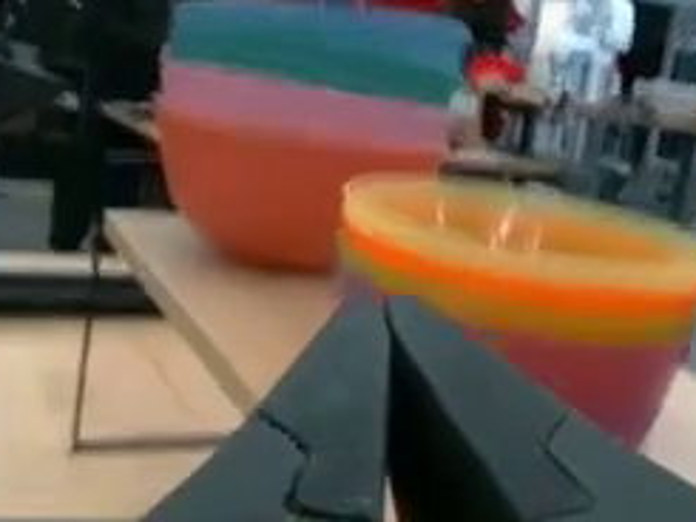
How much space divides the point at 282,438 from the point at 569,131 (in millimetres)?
3831

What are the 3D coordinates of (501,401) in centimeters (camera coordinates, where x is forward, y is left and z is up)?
(7.8, -1.2, -1.1)

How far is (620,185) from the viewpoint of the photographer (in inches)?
177.23

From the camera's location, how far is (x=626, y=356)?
0.27 m

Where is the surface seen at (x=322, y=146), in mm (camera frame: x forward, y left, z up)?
(402, 12, 51)

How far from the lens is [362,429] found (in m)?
0.07

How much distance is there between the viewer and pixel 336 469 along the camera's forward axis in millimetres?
66

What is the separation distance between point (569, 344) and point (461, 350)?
180 millimetres

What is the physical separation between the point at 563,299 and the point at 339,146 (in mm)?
168

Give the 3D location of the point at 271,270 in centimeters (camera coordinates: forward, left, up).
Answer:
(45.0, 3.9, -0.4)

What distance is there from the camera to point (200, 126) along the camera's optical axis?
413 mm

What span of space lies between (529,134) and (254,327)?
357.3 centimetres

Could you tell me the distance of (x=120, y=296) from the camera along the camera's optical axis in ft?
2.65

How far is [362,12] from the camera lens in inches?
15.57

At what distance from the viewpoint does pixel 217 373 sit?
0.34 m

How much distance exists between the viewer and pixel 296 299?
415 millimetres

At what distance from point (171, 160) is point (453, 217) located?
0.523 ft

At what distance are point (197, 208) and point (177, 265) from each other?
0.03 m
